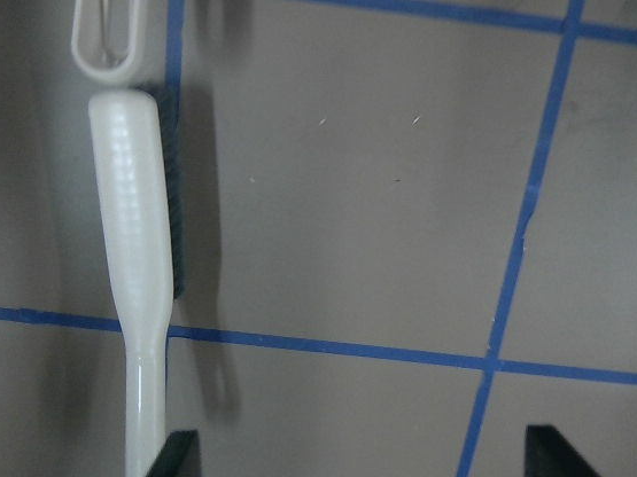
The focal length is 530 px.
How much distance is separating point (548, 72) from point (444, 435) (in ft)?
0.915

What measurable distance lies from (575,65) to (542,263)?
0.443 ft

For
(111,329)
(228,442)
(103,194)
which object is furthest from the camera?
(228,442)

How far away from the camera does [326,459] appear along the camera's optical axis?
421 millimetres

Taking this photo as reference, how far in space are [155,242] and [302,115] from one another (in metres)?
0.124

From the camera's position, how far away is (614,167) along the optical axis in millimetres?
359

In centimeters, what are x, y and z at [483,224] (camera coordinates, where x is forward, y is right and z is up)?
(37.1, 11.6, 1.0)

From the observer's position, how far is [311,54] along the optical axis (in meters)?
0.338

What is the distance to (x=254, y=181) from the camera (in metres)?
0.361

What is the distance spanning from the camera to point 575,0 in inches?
12.96

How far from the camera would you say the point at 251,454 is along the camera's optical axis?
419 mm

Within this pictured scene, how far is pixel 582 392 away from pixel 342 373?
0.620ft

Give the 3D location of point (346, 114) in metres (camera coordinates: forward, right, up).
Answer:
(0.348, 0.018, 0.082)

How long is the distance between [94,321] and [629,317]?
1.297ft

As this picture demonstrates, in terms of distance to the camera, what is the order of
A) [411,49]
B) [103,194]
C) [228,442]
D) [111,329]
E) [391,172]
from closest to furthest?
[103,194]
[411,49]
[391,172]
[111,329]
[228,442]

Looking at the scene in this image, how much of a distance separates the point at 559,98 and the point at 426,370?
0.706 feet

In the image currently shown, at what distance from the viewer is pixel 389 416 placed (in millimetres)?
413

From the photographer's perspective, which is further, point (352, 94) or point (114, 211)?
point (352, 94)

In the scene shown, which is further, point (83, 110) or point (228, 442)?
point (228, 442)

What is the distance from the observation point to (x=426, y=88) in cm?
34.4

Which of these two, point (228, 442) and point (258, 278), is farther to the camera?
point (228, 442)

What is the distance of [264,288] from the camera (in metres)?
0.382

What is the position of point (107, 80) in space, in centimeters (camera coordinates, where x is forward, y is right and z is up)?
(25.7, -10.2, 7.6)
